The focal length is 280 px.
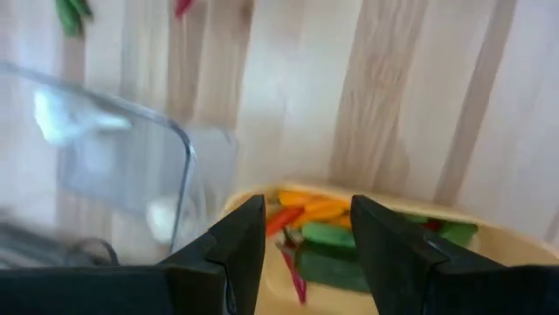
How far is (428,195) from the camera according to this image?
22.8cm

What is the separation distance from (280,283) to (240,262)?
220mm

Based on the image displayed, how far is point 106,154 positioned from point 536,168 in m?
0.388

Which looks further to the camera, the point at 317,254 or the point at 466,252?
the point at 317,254

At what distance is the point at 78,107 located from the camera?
0.835 feet

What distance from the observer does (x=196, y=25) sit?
0.252 m

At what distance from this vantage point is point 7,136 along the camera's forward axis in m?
0.333

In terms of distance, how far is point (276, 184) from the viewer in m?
0.259

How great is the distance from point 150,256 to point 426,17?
0.345 m

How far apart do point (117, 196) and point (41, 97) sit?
11.8 centimetres

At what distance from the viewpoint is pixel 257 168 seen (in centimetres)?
26.1

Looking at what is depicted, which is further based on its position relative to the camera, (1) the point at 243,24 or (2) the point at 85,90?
(2) the point at 85,90

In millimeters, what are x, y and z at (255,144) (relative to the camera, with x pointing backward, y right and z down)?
(-258, -24, -14)

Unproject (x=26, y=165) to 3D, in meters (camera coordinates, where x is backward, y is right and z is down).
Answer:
(-0.334, -0.305, 0.006)

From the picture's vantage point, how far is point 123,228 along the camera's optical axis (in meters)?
0.314

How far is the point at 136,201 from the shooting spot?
11.90 inches

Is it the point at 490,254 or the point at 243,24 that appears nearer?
the point at 490,254
